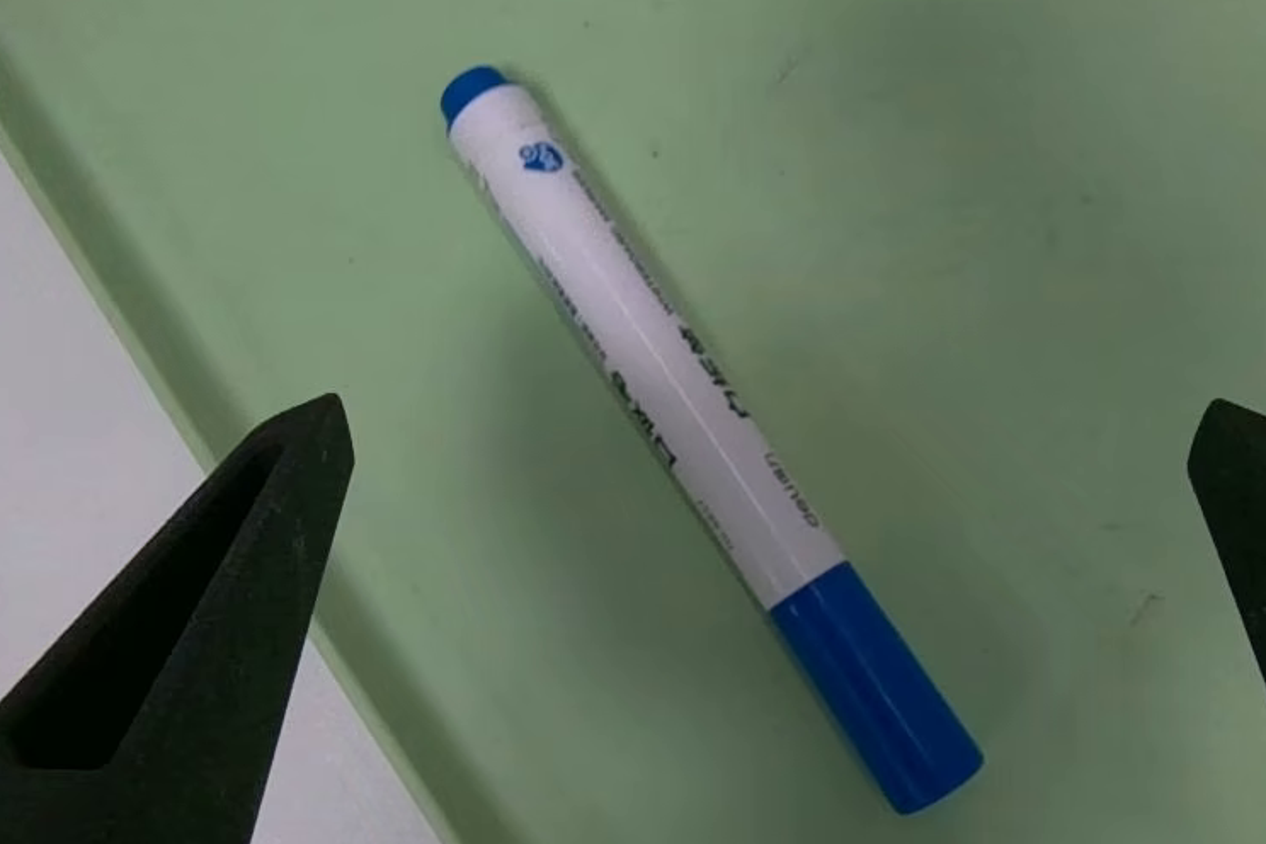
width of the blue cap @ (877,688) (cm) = 1.5
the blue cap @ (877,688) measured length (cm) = 3.8
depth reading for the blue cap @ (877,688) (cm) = 17.0
